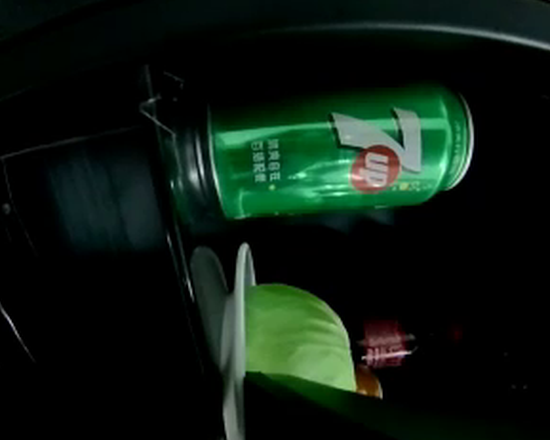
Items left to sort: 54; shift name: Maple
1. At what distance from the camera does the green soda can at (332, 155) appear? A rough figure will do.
10 cm
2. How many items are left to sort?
There are 54 items left to sort.
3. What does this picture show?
A dark scene shows a green 7UP can, with a pale green rounded object, a thin white edge and something with a dark red label below it.
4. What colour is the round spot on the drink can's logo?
Red
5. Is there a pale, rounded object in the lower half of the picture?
Yes, there is a pale, rounded object in the lower half.
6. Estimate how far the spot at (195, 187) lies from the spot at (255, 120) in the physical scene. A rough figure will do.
3 cm
